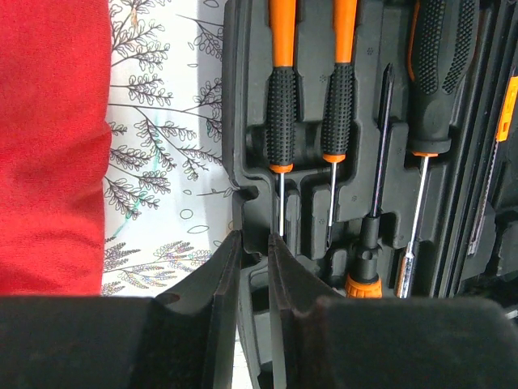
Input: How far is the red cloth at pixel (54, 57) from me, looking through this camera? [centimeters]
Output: About 10.3 cm.
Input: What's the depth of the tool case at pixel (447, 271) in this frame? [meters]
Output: I'd say 0.214 m.
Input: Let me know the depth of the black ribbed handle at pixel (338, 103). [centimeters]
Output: About 14.5 cm.
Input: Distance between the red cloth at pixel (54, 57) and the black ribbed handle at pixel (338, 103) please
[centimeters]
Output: About 11.2 cm, straight-line.
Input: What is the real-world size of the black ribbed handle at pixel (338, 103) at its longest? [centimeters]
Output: I make the black ribbed handle at pixel (338, 103) about 4.2 cm.
